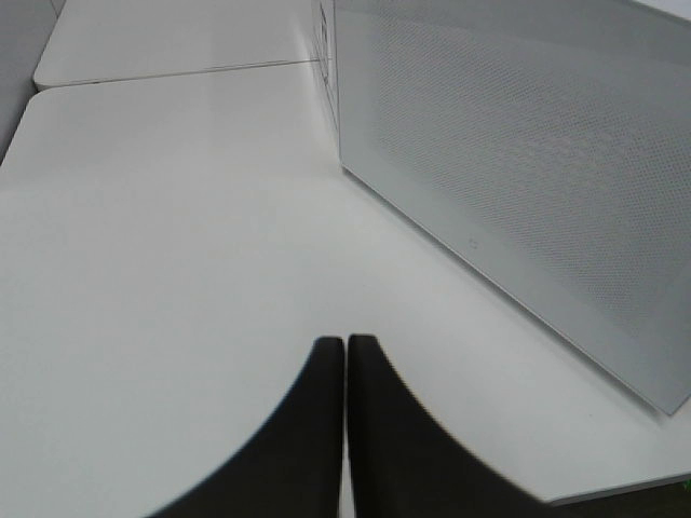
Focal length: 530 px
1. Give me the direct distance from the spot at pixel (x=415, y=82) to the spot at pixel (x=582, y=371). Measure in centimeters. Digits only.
24.4
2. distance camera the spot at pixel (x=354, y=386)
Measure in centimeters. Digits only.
9.5
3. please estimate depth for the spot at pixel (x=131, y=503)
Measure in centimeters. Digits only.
34.3
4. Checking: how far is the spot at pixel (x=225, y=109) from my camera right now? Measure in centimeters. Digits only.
64.1
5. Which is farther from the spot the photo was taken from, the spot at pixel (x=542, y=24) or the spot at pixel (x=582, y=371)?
spot at pixel (x=582, y=371)
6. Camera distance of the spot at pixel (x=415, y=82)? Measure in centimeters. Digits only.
39.6
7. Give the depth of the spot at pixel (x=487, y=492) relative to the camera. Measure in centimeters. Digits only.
6.3
